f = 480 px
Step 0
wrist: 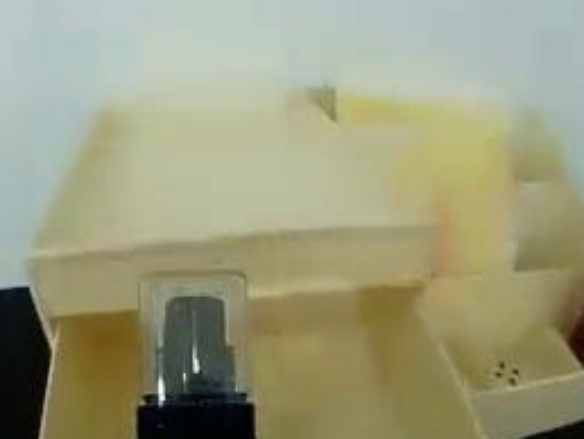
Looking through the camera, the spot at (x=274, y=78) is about 326 millimetres away.
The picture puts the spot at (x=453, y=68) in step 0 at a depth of 353 millimetres.
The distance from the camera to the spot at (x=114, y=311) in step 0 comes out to 144 millimetres.
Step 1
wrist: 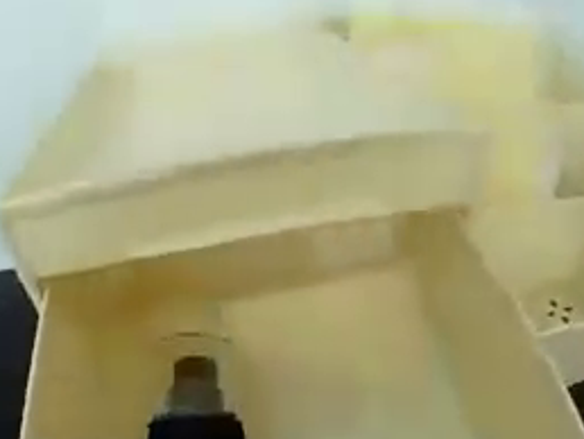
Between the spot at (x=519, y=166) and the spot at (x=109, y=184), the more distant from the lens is the spot at (x=519, y=166).
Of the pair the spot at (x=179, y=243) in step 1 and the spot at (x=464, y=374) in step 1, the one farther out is the spot at (x=464, y=374) in step 1.
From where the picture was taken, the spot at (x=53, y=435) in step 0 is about 113 millimetres away.
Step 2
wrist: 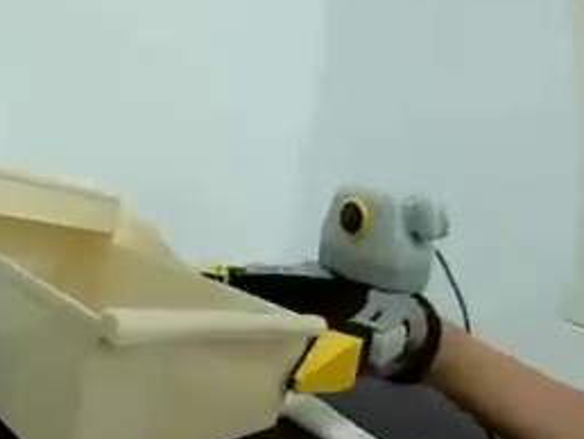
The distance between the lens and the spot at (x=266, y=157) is 819 millimetres.
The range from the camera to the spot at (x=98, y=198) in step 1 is 113 millimetres.
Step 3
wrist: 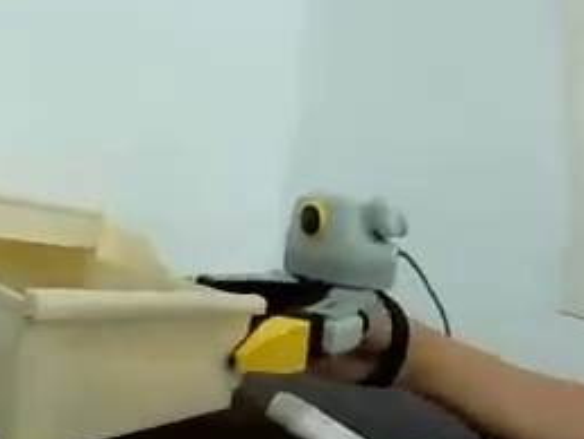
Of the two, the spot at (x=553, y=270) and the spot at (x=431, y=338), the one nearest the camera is the spot at (x=431, y=338).
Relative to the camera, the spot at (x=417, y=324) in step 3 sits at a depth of 360 millimetres.
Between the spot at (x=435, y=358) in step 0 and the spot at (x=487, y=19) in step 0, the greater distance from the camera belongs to the spot at (x=487, y=19) in step 0.
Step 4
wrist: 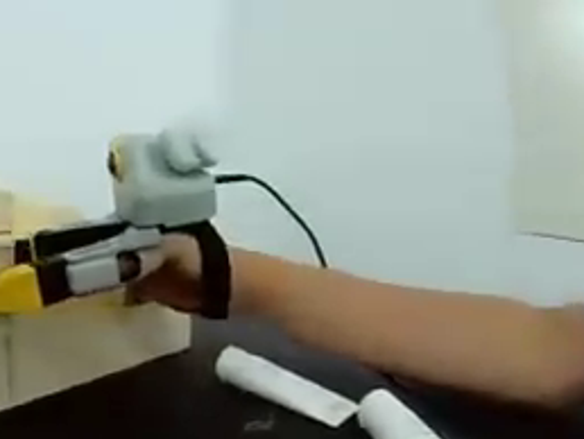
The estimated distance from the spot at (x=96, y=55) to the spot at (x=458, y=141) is 548 millimetres.
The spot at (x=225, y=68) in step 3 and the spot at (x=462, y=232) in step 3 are 461 millimetres apart.
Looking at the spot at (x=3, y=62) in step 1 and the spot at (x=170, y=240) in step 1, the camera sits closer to the spot at (x=170, y=240) in step 1.
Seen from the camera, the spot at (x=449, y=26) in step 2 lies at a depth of 835 millimetres.
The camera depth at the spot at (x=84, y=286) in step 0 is 137 millimetres.
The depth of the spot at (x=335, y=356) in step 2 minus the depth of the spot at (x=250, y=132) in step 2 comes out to -553 millimetres.
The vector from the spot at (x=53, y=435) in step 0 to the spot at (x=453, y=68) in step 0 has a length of 360 millimetres.
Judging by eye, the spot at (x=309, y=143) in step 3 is 925 millimetres from the camera.
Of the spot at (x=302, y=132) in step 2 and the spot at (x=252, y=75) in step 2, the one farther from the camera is the spot at (x=302, y=132) in step 2.
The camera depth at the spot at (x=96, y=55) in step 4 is 596 millimetres.
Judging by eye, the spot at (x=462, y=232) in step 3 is 770 millimetres from the camera.
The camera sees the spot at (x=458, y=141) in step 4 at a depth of 733 millimetres.
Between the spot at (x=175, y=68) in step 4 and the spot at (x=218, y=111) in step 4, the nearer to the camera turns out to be the spot at (x=175, y=68) in step 4.
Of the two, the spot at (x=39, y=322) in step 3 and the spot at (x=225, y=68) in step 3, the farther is the spot at (x=225, y=68) in step 3.
